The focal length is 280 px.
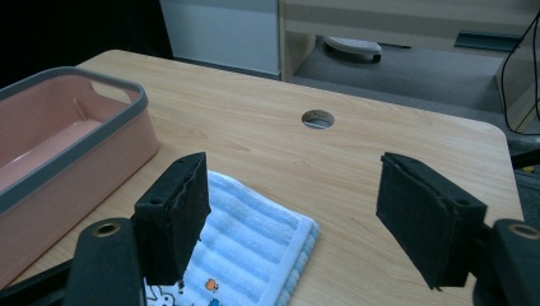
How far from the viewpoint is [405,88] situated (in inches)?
60.53

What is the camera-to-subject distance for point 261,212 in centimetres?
27.9

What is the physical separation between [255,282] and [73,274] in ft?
0.680

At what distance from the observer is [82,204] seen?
0.973 ft

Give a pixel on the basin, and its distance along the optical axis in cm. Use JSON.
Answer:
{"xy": [78, 158], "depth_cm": 27.0}

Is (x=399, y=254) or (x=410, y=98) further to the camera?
(x=410, y=98)

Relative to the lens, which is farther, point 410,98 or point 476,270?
point 410,98

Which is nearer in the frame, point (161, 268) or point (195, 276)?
point (161, 268)

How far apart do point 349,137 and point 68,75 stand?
414 millimetres

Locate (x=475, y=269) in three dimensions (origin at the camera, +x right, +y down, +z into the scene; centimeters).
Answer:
(5.0, 2.8, 6.6)

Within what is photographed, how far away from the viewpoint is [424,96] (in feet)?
4.845

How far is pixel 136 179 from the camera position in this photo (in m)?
0.348

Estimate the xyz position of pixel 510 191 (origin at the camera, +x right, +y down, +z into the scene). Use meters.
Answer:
(0.270, 0.044, 0.308)

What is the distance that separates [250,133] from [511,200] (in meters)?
0.319

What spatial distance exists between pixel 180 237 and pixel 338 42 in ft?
6.349

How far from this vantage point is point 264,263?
0.810ft

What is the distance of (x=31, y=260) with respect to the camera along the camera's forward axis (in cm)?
26.7

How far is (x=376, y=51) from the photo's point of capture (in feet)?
5.681
